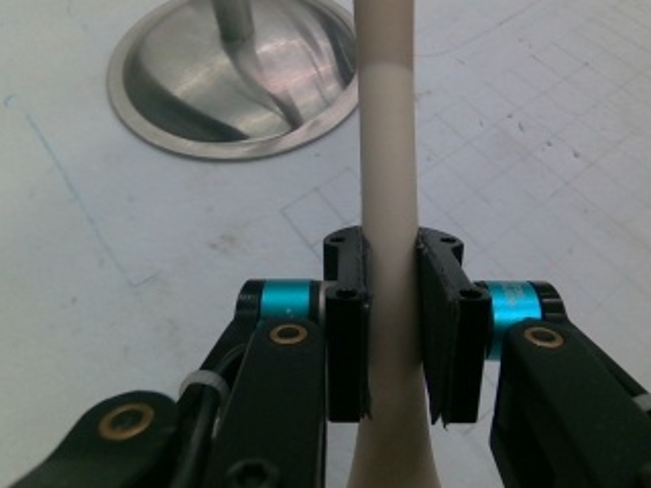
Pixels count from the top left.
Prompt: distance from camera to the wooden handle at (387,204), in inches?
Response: 3.7 inches

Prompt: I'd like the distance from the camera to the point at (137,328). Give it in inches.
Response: 7.1 inches

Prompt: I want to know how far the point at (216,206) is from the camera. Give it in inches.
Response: 8.2 inches

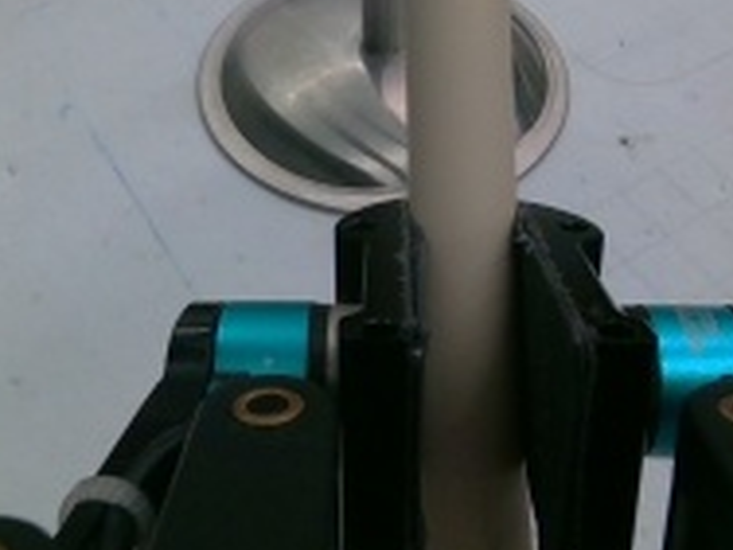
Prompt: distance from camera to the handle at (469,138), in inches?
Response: 3.9 inches

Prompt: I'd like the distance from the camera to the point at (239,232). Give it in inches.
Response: 11.7 inches

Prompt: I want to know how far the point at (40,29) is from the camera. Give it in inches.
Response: 14.2 inches

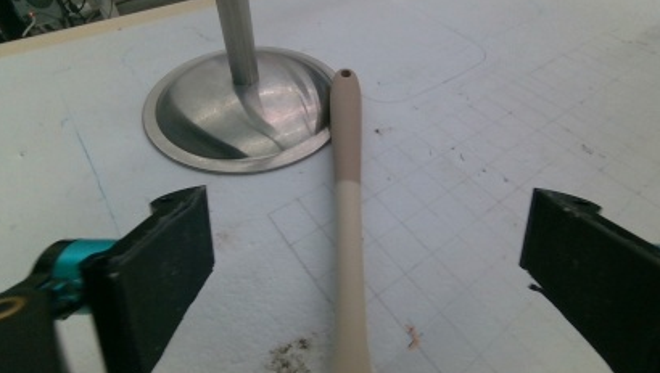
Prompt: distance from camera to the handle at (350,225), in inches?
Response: 7.4 inches

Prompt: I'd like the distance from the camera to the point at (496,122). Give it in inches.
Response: 10.1 inches

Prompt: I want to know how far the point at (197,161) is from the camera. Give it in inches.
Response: 8.7 inches

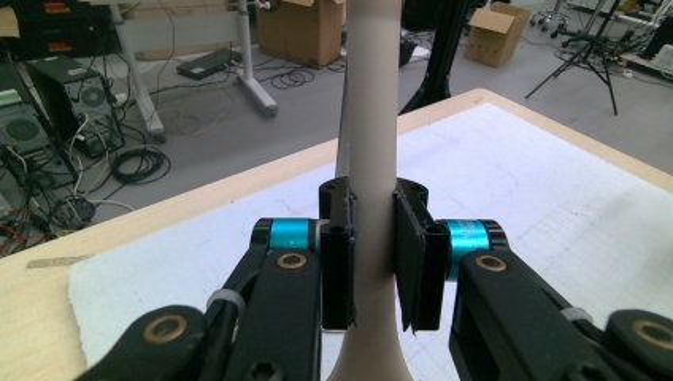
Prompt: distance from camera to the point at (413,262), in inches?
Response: 3.1 inches

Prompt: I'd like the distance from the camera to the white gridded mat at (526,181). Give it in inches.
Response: 21.8 inches

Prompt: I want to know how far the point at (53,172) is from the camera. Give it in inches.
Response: 49.9 inches

